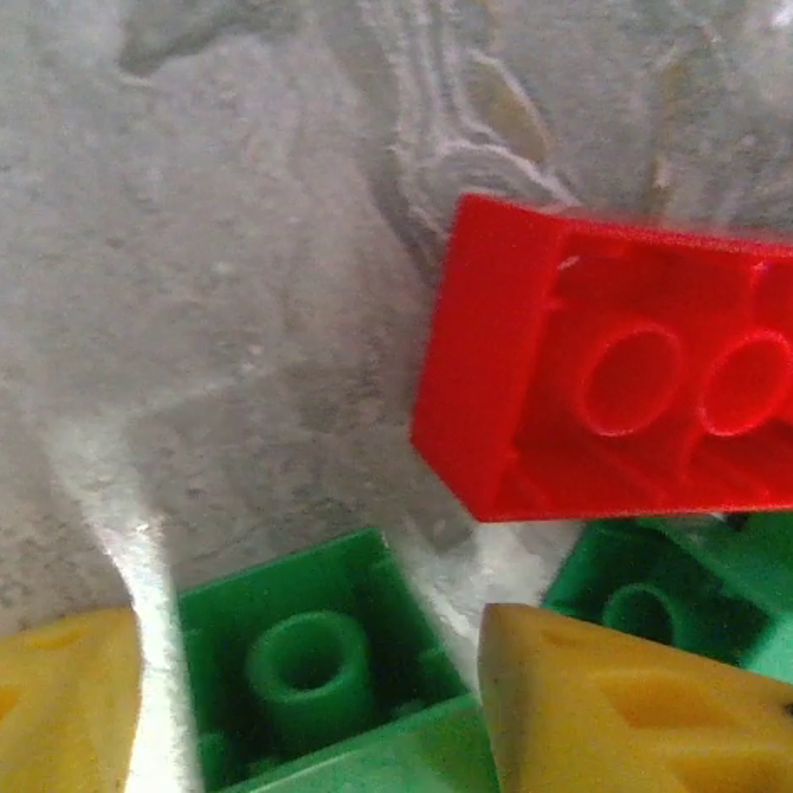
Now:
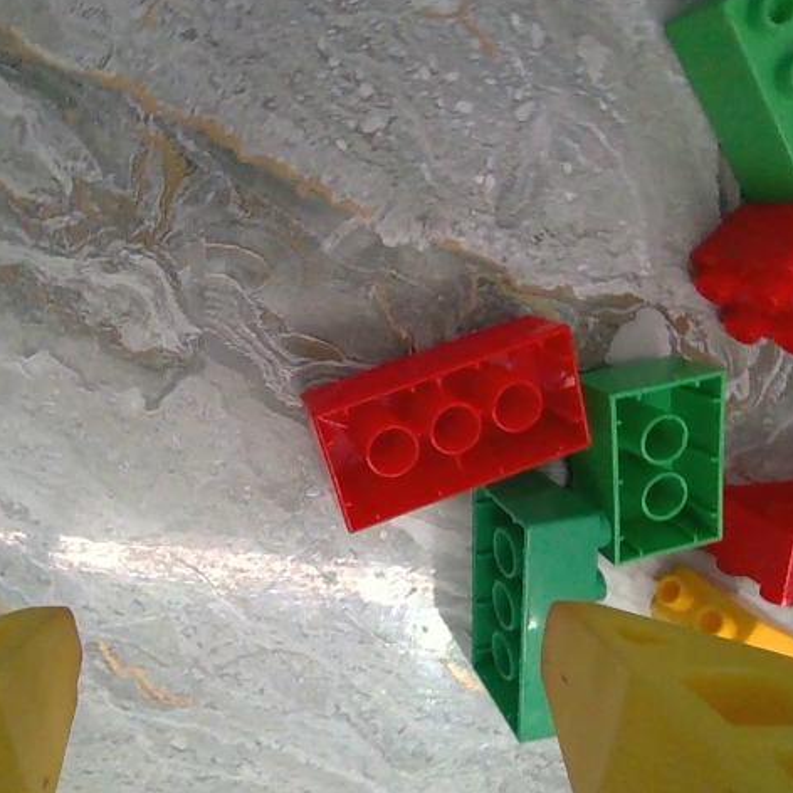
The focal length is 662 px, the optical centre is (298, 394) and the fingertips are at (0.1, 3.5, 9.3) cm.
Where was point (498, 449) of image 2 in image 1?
[770, 456]
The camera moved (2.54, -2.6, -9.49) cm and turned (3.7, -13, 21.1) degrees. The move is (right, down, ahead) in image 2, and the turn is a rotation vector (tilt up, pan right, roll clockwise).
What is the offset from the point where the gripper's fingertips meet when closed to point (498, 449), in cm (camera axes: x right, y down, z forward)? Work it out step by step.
In image 1: (770, 456)
Lens distortion: small
Corrected for the turn = (770, 456) rotated by (-3.7, 13, -21.1) degrees = (1039, 271)
Disparity in x = 1039 - 498 = 541 px
Pixels from centre = 1039 - 298 = 741 px
Depth = (focal length * move right - pixels from centre * move ahead) / disparity = (662 * 2.54 - 741 * (-9.49)) / 541 = (1681.48 - (-7032.09)) / 541 = 8713.57 / 541 = 16.1 cm
Right of the camera = (x - centre x) * depth / focal length = (498 - 298) * 16.1 / 662 = 4.9 cm
Down from the camera = (y - centre y) * depth / focal length = (449 - 394) * 16.1 / 662 = 1.3 cm
From the fingertips = (right, down, depth) - fingertips = (4.9, 1.3, 16.1) - (0.1, 3.5, 9.3) = (4.8, -2.2, 6.8) cm
Between the fingers? no
